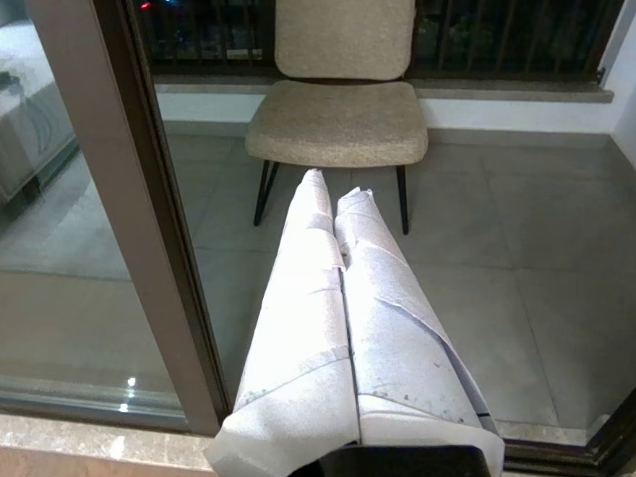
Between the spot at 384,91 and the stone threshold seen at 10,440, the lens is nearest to the stone threshold seen at 10,440.
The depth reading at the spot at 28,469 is one hundred six centimetres.
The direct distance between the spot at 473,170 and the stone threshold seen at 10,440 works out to one hundred eighty-seven centimetres.
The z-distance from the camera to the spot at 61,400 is one hundred eleven centimetres.
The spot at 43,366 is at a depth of one hundred four centimetres.
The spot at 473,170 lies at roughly two hundred two centimetres from the camera.
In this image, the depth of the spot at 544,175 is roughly one hundred ninety-eight centimetres.
